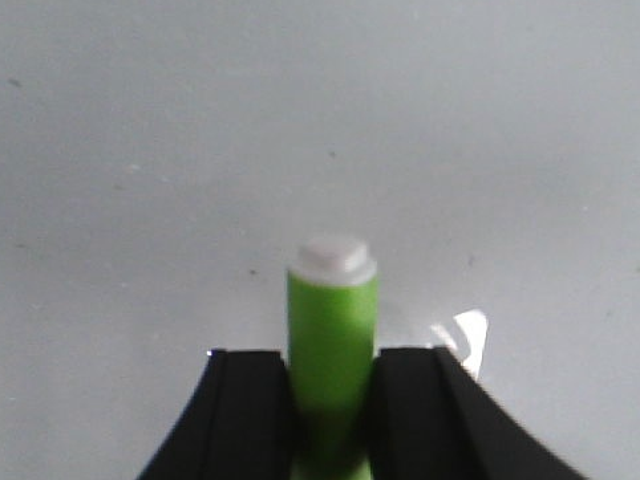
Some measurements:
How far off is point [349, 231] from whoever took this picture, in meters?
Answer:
0.151
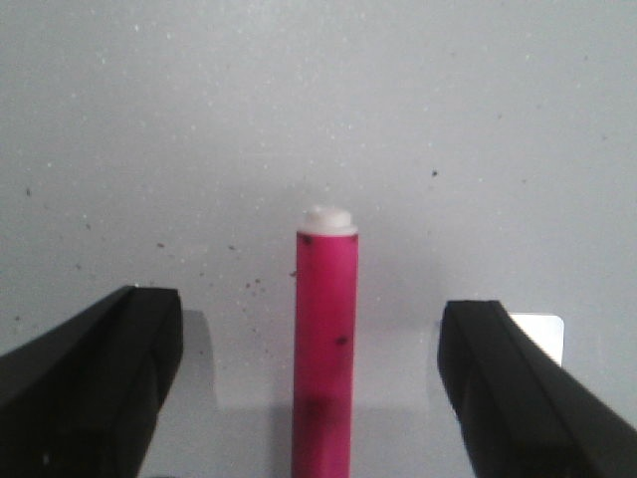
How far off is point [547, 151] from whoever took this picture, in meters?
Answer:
0.132
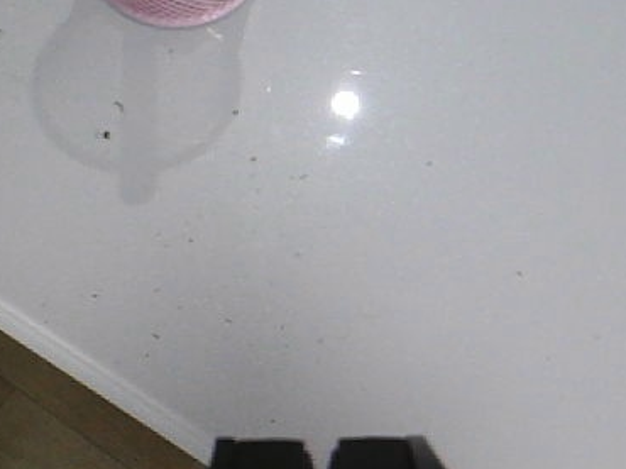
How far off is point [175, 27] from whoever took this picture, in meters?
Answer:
0.392
